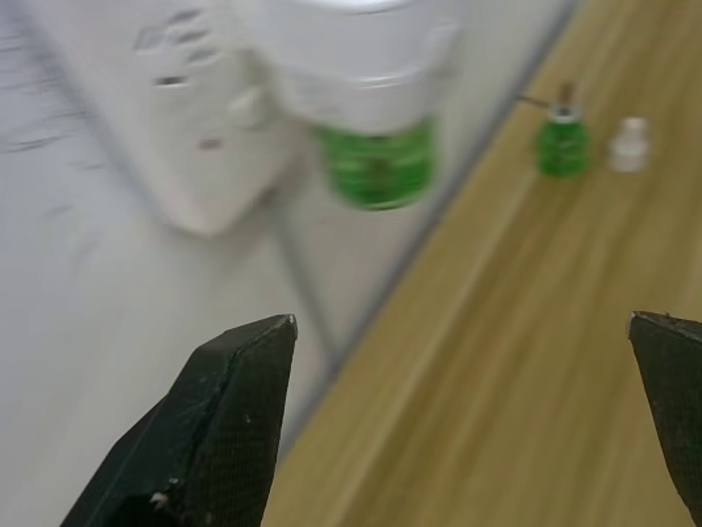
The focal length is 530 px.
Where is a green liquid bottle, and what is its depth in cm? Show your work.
Position in the image: (393, 182)
Edge pixels: (328, 170), (433, 162)
Apparent size = sqrt((433 - 328)^2 + (170 - 162)^2) = 105 px
Real size ≈ 3.9 cm
Depth = focal length * real size / apparent size = 530 * 3.9 / 105 = 19.7 cm
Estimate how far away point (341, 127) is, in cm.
16.1
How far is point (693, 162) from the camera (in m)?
0.424
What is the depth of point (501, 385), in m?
0.351
